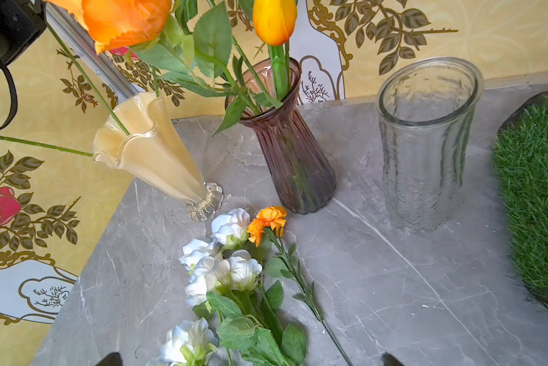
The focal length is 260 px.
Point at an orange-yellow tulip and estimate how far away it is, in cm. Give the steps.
Pixel: (274, 8)
Endpoints: (252, 14), (296, 14)
Span in the image = 296 − 252 = 44 px
Real span ≈ 3.4 cm
Depth = focal length × real span ÷ span in the image = 260 × 3.4 ÷ 44 = 20.1 cm
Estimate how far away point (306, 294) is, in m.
0.39
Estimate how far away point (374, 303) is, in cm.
35.2
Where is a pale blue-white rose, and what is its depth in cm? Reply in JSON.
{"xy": [188, 348], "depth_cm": 39.4}
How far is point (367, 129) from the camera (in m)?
0.49
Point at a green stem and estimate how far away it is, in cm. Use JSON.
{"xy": [71, 57], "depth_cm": 64.9}
